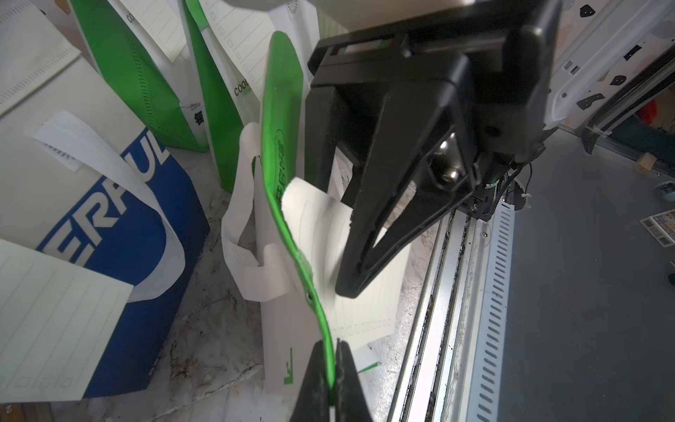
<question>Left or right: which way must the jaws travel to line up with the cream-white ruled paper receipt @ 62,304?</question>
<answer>Looks like left.</answer>
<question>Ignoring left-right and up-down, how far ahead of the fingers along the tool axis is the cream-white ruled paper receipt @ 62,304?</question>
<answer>0.046 m.</answer>
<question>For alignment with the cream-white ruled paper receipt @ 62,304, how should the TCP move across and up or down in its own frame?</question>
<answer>Move the gripper 0.168 m to the left and 0.021 m down.</answer>
